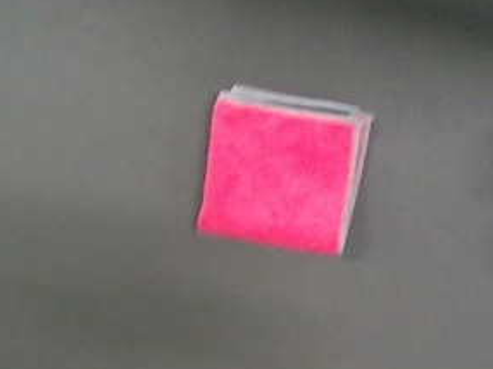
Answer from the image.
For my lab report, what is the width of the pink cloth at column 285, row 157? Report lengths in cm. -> 12.1
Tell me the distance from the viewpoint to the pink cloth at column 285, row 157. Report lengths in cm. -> 53.4
